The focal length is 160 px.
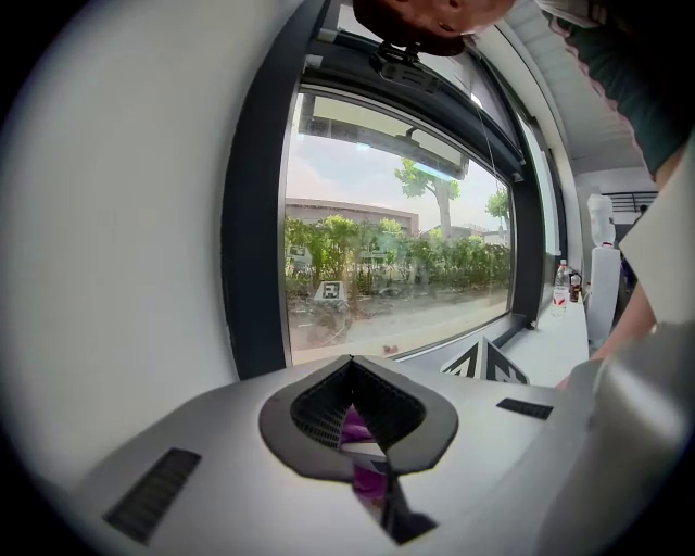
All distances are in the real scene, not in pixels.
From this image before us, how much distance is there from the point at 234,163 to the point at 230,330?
0.132m

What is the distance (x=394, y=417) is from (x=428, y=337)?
0.373m

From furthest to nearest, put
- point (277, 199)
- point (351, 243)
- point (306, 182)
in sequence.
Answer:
1. point (351, 243)
2. point (306, 182)
3. point (277, 199)

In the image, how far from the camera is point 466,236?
41.2 centimetres

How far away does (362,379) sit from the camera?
88 mm

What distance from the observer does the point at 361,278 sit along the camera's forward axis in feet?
1.027

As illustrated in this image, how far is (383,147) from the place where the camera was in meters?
0.284

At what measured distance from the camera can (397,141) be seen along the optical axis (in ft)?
0.960

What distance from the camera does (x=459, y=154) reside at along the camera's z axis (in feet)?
1.173

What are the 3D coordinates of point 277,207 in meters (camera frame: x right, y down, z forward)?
(-0.055, -0.054, 0.116)

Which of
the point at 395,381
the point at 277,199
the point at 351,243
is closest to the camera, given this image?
the point at 395,381

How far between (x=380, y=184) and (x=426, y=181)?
13.1cm

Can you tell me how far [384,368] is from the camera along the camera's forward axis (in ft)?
0.277

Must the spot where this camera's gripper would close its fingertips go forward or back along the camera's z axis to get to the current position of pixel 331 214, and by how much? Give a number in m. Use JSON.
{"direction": "forward", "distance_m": 0.166}

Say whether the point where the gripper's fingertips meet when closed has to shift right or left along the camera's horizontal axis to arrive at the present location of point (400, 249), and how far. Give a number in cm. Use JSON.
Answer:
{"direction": "right", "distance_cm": 10.3}

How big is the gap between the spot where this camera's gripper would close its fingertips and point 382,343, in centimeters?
25.6

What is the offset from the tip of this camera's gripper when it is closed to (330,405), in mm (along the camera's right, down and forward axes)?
(-18, 18, -34)

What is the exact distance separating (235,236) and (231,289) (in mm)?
40

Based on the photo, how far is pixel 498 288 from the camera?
1.665ft

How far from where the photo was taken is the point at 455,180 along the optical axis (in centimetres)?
36.9

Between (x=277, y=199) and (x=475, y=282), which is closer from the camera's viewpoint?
(x=277, y=199)

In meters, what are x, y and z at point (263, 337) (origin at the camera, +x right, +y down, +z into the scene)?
(-0.068, 0.049, 0.119)

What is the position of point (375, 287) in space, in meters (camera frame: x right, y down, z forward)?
(0.054, 0.021, 0.326)

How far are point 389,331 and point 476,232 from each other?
1.355ft

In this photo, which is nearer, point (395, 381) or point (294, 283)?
point (395, 381)

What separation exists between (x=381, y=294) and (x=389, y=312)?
0.044m

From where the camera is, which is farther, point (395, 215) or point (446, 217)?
point (446, 217)
